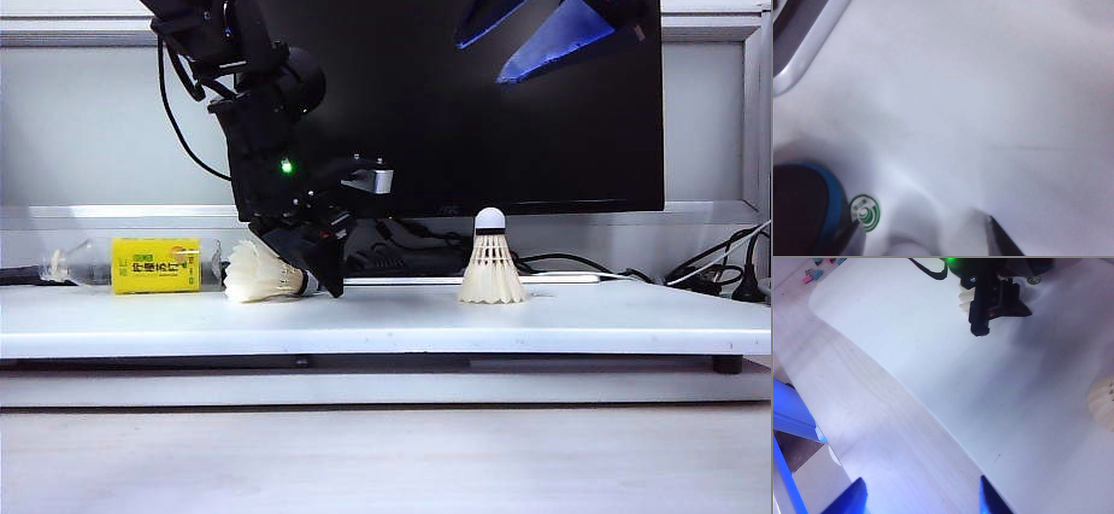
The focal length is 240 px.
Prompt: what in-plane offset gets the end effector aligned with the blue mouse at pixel (x=805, y=213) in the wrist cam view
Response: 4.8 cm left, then 0.2 cm up

Prompt: If I'm looking through this camera, how far away is the blue mouse at pixel (x=805, y=213)?
Response: 9.7 cm

